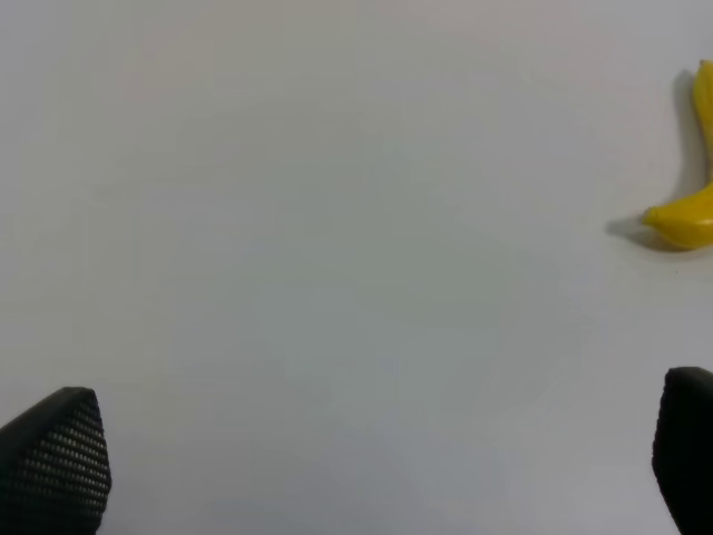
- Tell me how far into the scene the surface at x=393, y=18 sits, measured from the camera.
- Approx. 0.550m.
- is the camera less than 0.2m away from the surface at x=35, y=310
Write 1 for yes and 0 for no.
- 0
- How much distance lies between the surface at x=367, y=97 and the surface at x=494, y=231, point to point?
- Approx. 0.143m.
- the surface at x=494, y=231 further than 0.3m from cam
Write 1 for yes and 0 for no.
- 1
